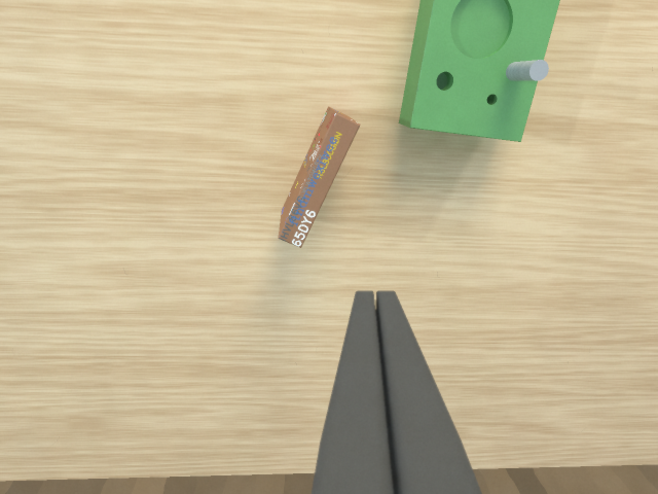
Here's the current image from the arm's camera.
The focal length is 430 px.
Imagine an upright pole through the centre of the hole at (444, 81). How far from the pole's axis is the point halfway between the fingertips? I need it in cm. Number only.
9
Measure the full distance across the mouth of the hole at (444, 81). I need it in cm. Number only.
1
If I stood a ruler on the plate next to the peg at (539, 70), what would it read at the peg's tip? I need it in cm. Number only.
3
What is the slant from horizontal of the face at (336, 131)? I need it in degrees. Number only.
0
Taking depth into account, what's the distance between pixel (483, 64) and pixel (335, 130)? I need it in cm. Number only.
10
